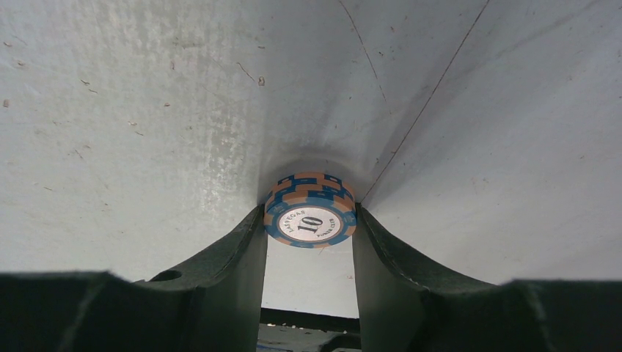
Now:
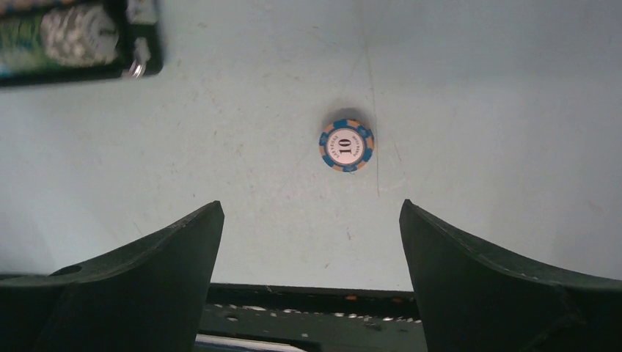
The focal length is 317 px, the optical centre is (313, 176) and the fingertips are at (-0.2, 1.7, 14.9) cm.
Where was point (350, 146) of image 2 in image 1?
[321, 225]
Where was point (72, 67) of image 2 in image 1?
out of view
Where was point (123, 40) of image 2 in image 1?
out of view
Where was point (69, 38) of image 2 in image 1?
out of view
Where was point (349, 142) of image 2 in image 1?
[320, 221]
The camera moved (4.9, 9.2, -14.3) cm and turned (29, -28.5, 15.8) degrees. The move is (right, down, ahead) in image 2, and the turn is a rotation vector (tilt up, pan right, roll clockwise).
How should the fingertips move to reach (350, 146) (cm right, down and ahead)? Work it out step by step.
Same point in image 1: (321, 225)
Lens distortion: small
With the camera's turn undone = (321, 225) rotated by (-29, 28.5, -15.8) degrees = (578, 419)
Parallax in y = 419 - 146 = 273 px
Pixels from centre = 419 - 176 = 243 px
Depth = (focal length · move down - pixels from centre · move ahead) / parallax = (317 · 9.2 - 243 · (-14.3)) / 273 = (2916.4 - (-3474.9)) / 273 = 6391.3 / 273 = 23.4 cm
Right of the camera = (x - centre x) · depth / focal length = (350 - 313) · 23.4 / 317 = 2.7 cm
Down from the camera = (y - centre y) · depth / focal length = (146 - 176) · 23.4 / 317 = -2.2 cm
Offset = (right, down, depth) - fingertips = (2.7, -2.2, 23.4) - (-0.2, 1.7, 14.9) = (2.9, -3.9, 8.5) cm
Would the fingertips close on that exact spot? no
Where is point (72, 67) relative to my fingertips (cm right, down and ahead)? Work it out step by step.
Same point in image 1: out of view, so can't triangulate
Depth ≈ 24.8 cm
Right of the camera ≈ -19.1 cm
Down from the camera ≈ -8.7 cm
Offset = (right, down, depth) - fingertips = (-19.1, -8.7, 24.8) - (-0.2, 1.7, 14.9) = (-18.9, -10.4, 9.9) cm
Would the fingertips close on that exact spot? no
